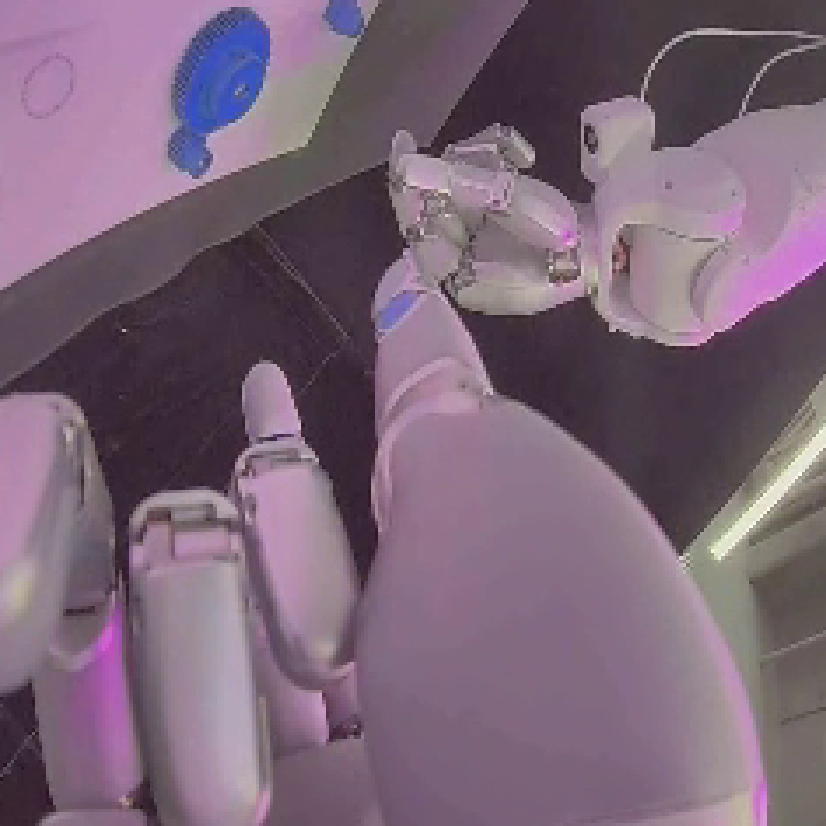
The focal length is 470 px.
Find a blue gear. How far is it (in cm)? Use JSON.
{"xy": [222, 64], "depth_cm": 19.6}
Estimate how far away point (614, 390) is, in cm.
105.8
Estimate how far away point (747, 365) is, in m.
0.987
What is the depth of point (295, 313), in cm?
92.1
